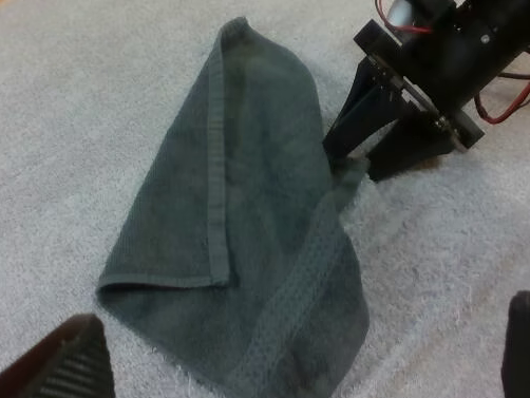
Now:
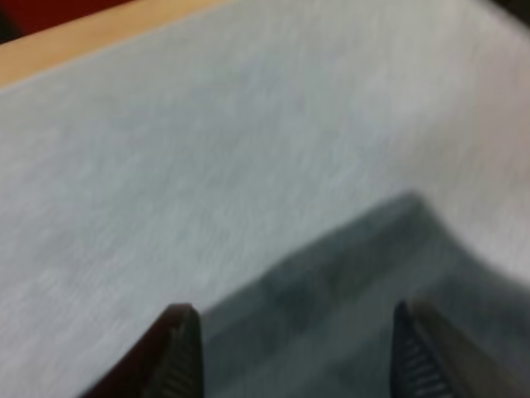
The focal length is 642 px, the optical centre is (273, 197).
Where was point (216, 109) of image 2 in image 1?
[107, 21]
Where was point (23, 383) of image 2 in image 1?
out of view
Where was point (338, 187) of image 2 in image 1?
[199, 65]
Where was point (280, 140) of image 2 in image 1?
[156, 38]
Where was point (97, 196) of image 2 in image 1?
[12, 86]
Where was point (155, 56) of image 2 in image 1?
out of view
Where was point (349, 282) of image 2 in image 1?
[201, 125]
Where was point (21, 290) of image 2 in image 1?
out of view
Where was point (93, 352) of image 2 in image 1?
[6, 180]
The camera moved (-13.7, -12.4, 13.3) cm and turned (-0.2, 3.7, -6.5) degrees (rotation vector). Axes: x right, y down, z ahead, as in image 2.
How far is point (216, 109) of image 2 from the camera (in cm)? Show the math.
Same point in image 1: (107, 21)
Lens distortion: small
Without the rotation = (107, 21) rotated by (0.2, -3.7, 6.5) degrees = (84, -5)
Parallax in x = 84 - 216 = -132 px
Pixels from centre = 84 - 273 = -189 px
Depth = (focal length * move right - pixels from centre * move ahead) / parallax = (642 * (-13.7) - (-189) * 13.3) / (-132) = (-8795.4 - (-2513.7)) / (-132) = -6281.7 / (-132) = 47.6 cm
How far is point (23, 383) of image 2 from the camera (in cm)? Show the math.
Same point in image 1: out of view, so can't triangulate
Estimated depth ~ 33.8 cm
